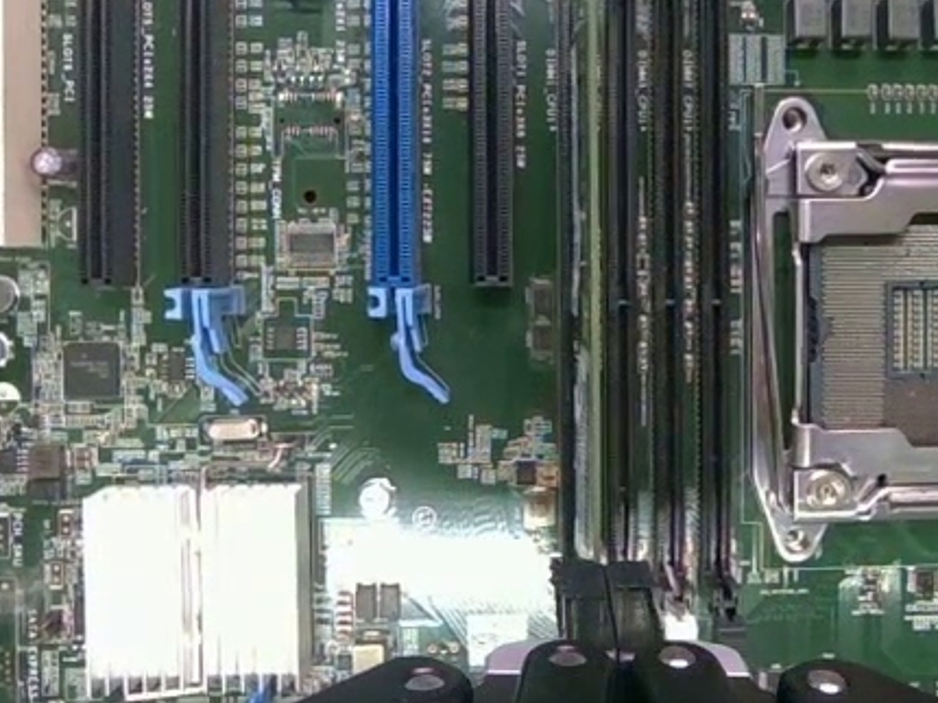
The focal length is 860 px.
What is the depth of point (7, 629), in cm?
18.7
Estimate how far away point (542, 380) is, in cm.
19.2
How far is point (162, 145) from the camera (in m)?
0.188
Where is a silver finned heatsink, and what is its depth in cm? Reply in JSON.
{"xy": [195, 590], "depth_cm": 17.9}
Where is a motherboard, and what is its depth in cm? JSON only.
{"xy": [413, 479], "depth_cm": 19.0}
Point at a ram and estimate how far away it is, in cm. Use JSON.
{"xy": [594, 239], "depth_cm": 19.1}
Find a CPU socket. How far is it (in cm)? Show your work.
Position in the image: (930, 313)
Edge pixels: (932, 145), (932, 518)
Size in pixels = 518 - 145 = 373 px
Actual size ≈ 8.4 cm
Distance = focal length * actual size / size in pixels = 860 * 8.4 / 373 = 19.4 cm
